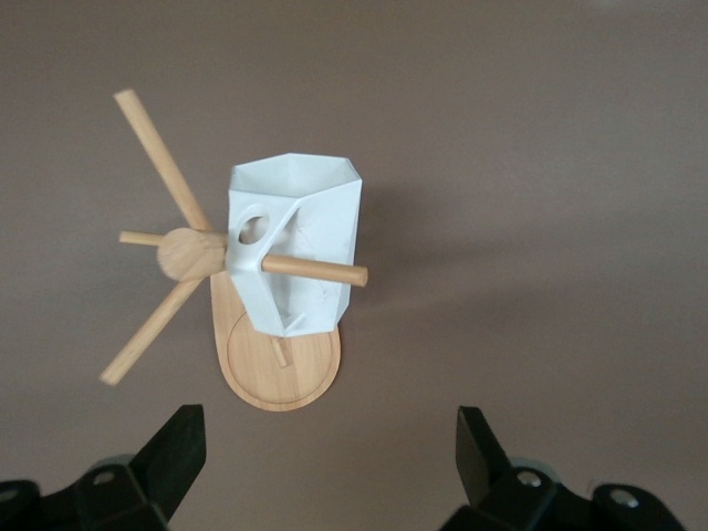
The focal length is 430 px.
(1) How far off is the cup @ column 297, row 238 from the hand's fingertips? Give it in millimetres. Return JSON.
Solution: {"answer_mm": 114}
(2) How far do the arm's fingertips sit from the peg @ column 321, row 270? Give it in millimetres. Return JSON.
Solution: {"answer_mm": 81}
